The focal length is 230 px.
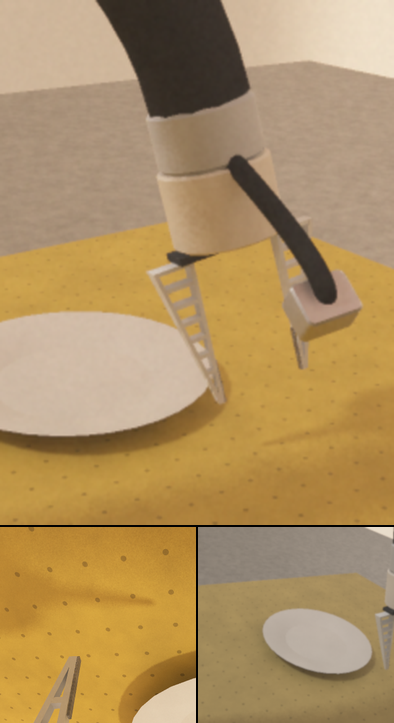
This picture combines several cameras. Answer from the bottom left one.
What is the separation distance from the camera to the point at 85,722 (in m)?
0.264

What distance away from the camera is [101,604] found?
163 mm

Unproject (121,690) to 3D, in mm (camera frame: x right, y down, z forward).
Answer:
(22, 61, 213)

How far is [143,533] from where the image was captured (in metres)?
0.127

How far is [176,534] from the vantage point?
4.77 inches

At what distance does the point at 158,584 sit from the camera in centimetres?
14.0

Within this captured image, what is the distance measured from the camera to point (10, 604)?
18.9 centimetres

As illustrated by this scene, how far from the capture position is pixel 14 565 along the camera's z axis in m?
0.167

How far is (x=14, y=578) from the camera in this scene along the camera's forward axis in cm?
17.3

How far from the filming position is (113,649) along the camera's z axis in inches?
7.26
